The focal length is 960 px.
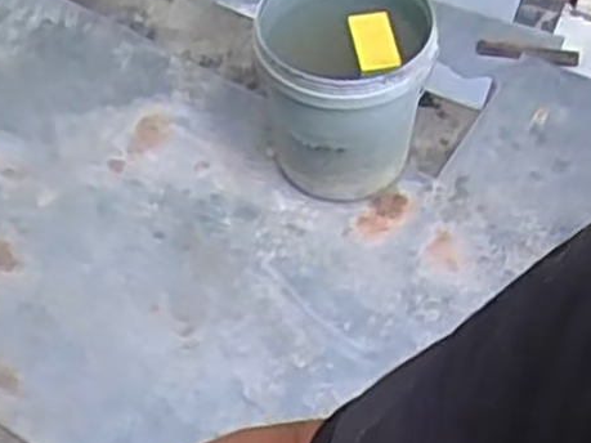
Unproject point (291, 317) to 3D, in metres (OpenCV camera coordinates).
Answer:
(-0.007, 0.160, 1.603)

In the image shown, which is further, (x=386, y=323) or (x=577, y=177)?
(x=577, y=177)

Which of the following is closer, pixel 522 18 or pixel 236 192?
pixel 236 192

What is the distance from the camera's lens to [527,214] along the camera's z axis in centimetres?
174.5

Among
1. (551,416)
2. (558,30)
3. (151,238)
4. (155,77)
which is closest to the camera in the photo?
(551,416)

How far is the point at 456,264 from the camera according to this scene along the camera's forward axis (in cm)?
166.4

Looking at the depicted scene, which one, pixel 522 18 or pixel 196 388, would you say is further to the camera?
pixel 522 18

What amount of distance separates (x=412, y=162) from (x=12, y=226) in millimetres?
727

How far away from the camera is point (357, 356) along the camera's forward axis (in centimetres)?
157.6

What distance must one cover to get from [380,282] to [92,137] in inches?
24.00

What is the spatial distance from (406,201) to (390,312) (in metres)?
0.215

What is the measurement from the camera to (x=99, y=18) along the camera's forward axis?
75.35 inches

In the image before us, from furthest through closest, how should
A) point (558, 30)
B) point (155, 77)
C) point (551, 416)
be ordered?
1. point (558, 30)
2. point (155, 77)
3. point (551, 416)

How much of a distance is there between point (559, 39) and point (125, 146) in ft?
4.906

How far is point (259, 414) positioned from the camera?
60.35 inches

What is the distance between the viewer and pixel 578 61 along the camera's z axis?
2.627 meters

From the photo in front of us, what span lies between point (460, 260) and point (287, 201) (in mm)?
324

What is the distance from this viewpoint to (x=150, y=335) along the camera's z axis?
1.585m

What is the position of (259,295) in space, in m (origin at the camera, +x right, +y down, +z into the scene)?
(-0.061, 0.125, 1.619)

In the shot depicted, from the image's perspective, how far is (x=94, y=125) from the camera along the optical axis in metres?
1.801

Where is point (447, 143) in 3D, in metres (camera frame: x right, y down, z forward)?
(0.288, -0.148, 1.817)

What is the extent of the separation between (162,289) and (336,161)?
1.212 ft

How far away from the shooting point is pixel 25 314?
63.38 inches
